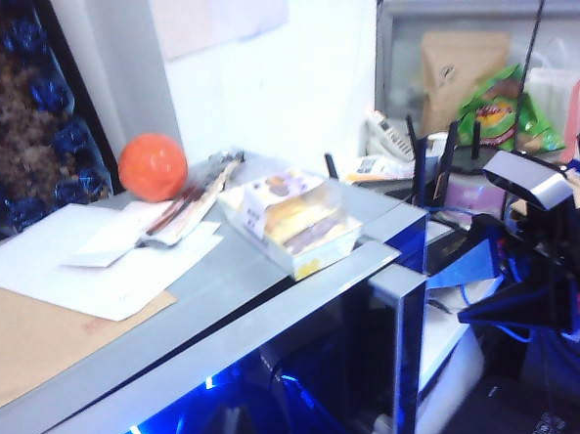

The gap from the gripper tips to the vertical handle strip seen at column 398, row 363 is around 33.8 cm.
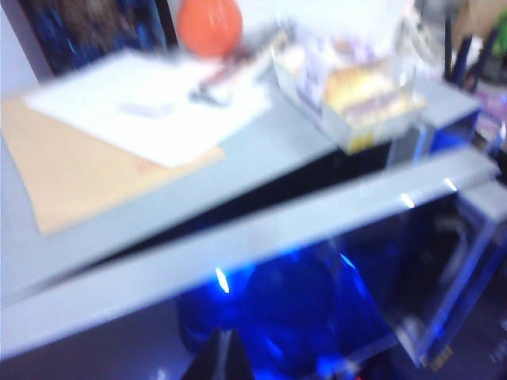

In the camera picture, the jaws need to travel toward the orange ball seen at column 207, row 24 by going up.
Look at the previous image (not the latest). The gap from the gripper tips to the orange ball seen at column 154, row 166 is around 42.4 cm.
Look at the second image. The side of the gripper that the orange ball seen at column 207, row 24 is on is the left.
